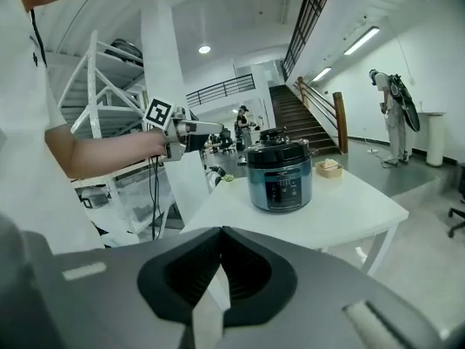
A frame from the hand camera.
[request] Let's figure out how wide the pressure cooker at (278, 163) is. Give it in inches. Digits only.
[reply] 8.5
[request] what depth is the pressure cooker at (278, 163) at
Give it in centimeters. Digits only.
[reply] 37.9
